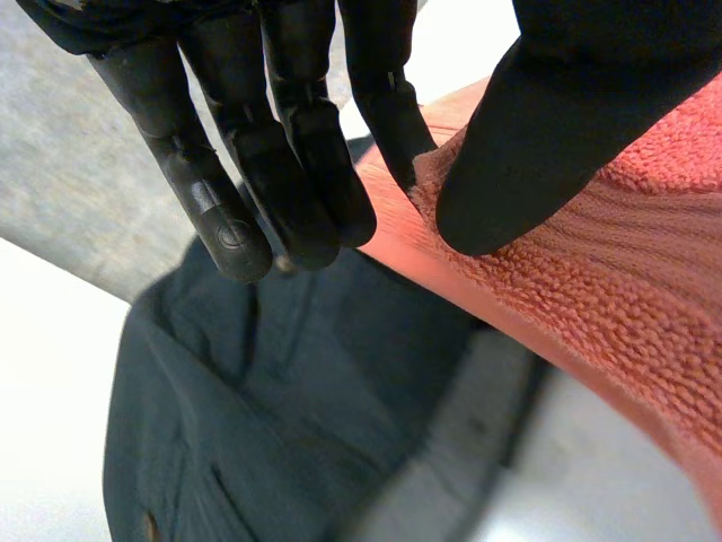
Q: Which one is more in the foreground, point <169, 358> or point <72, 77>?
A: point <169, 358>
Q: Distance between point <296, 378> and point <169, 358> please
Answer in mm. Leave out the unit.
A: 74
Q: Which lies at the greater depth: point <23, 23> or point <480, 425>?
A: point <23, 23>
